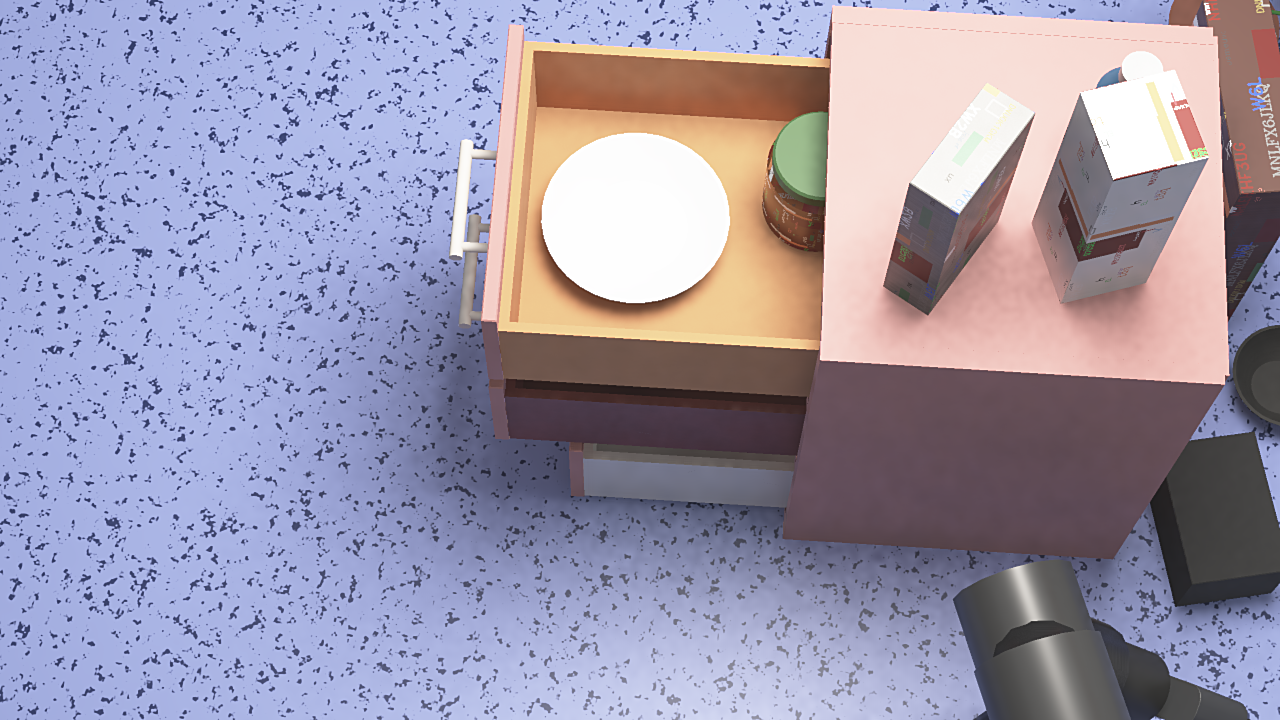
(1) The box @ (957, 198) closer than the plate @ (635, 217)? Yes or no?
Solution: Yes.
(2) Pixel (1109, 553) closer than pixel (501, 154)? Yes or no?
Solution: No.
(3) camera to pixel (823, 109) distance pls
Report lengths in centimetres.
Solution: About 199cm.
